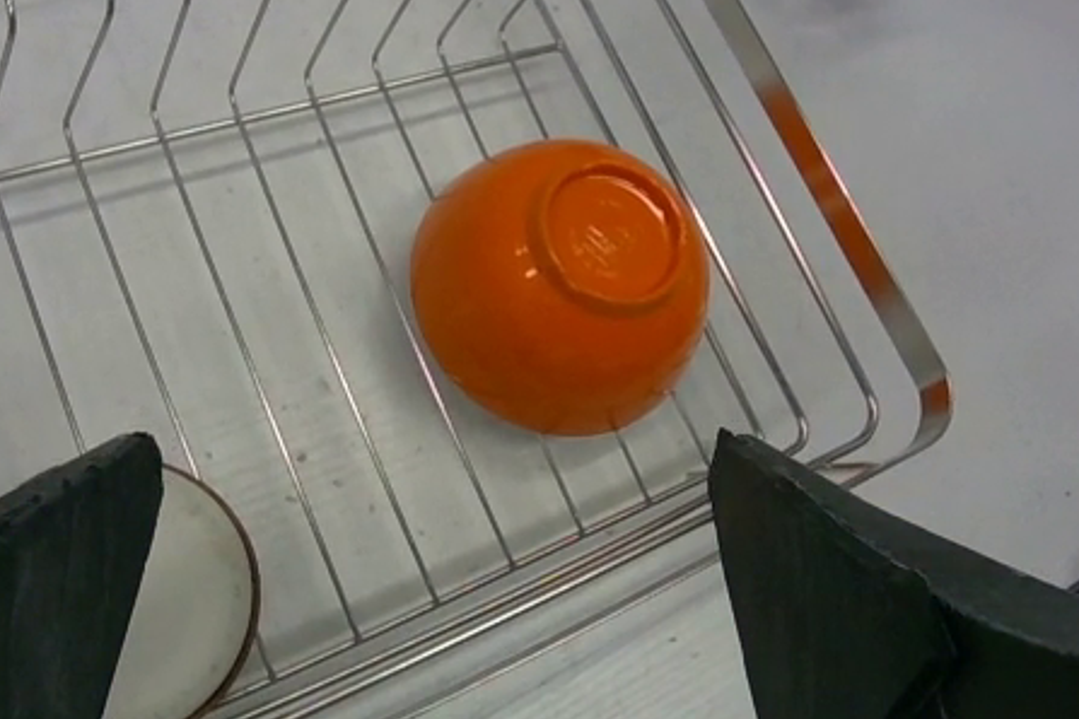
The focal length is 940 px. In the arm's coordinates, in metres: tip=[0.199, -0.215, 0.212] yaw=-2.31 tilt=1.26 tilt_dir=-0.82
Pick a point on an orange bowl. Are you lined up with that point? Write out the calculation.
Orange bowl: pixel (556, 259)
Going straight down, the gripper lands at: (296, 641)
Gap right in the picture ≈ 0.067 m
Gap up in the picture ≈ 0.114 m
Picture right, in the arm's axes = (cos(yaw), sin(yaw)) = (cos(-2.31), sin(-2.31)) = (-0.674, -0.739)
Picture up, in the arm's axes = (-sin(yaw), cos(yaw)) = (0.739, -0.674)
Move = gap right * picture right + gap up * picture up = 0.067 * (-0.674, -0.739) + 0.114 * (0.739, -0.674) = (0.039, -0.126) m
New position = tip + move = (0.199, -0.215) + (0.039, -0.126) = (0.238, -0.341) m
Length of the move = sqrt(0.039^2 + (-0.126)^2) = 0.132 m
Lined up (within 0.02 m)? 0.132 >= 0.02, so no
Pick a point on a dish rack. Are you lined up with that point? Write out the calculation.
Dish rack: pixel (143, 51)
Going straight down, the gripper lands at: (296, 641)
Gap right in the picture ≈ -0.081 m
Gap up in the picture ≈ 0.227 m
Picture right, in the arm's axes = (cos(yaw), sin(yaw)) = (cos(-2.31), sin(-2.31)) = (-0.674, -0.739)
Picture up, in the arm's axes = (-sin(yaw), cos(yaw)) = (0.739, -0.674)
Move = gap right * picture right + gap up * picture up = -0.081 * (-0.674, -0.739) + 0.227 * (0.739, -0.674) = (0.222, -0.093) m
New position = tip + move = (0.199, -0.215) + (0.222, -0.093) = (0.421, -0.308) m
Length of the move = sqrt(0.222^2 + (-0.093)^2) = 0.241 m
Lined up (within 0.02 m)? 0.241 >= 0.02, so no
